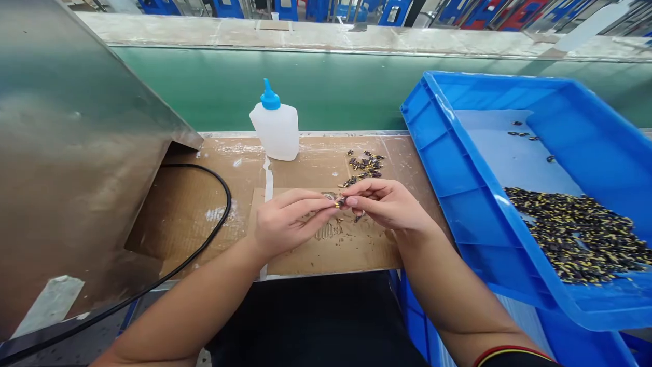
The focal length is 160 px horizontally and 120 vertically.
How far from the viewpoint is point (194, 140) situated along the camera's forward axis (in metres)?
0.352

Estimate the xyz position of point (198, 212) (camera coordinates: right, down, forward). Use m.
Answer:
(-0.254, 0.077, 0.303)

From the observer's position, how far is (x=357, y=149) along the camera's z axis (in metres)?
0.426

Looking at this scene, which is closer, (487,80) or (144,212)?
(144,212)

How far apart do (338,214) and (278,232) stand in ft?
0.550

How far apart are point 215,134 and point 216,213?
278 millimetres

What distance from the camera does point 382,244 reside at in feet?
1.042

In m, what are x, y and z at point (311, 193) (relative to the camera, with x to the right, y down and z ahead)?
(-0.021, 0.018, 0.224)

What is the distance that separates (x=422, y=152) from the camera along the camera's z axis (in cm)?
42.5

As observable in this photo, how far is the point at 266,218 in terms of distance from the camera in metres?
0.181

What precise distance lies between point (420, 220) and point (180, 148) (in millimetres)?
528

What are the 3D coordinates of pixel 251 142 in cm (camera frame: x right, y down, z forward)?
(-19.1, -13.7, 40.0)

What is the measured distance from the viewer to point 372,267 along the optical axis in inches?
11.62

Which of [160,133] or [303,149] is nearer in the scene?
[160,133]

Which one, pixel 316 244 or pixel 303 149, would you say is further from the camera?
pixel 303 149

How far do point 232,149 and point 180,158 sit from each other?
0.116 metres

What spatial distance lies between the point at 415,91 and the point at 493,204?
0.393m

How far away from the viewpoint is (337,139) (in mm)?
439

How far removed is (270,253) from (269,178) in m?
0.210

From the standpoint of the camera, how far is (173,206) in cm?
30.3

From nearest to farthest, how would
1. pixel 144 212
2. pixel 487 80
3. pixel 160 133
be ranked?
pixel 160 133 < pixel 144 212 < pixel 487 80

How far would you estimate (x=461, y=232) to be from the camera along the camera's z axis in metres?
0.336

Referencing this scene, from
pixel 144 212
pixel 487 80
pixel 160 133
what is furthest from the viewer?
pixel 487 80
